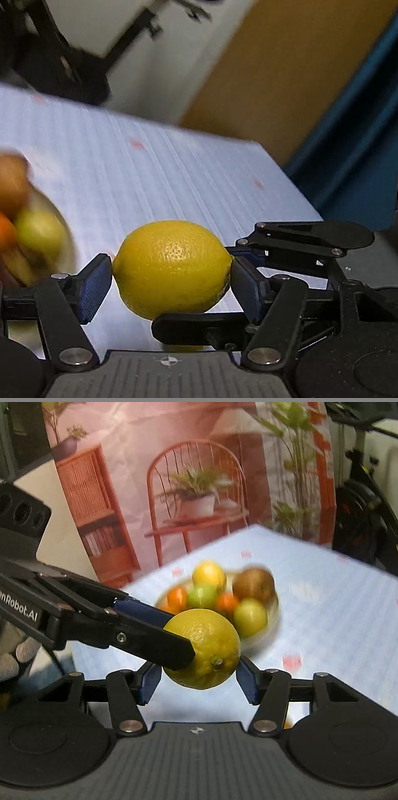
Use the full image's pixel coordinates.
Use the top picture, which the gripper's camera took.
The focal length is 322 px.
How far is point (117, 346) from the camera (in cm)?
23.0
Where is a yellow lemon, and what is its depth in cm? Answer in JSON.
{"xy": [174, 268], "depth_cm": 13.7}
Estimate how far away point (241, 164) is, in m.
0.637
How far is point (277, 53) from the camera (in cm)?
69.8
